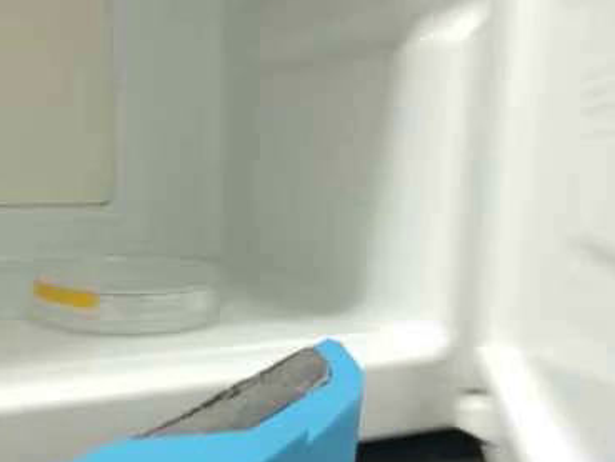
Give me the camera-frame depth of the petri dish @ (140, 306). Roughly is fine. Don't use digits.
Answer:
thirty-one centimetres
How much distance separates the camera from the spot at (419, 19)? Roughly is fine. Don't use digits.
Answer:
thirty-four centimetres
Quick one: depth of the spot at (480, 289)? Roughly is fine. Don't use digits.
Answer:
thirty-one centimetres
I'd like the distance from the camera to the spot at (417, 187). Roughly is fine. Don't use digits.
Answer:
thirty-four centimetres
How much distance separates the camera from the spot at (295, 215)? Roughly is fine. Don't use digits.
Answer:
forty-four centimetres
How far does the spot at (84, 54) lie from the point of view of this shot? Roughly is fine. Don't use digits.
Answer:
forty-eight centimetres
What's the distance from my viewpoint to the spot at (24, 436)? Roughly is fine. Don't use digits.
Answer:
twenty-three centimetres
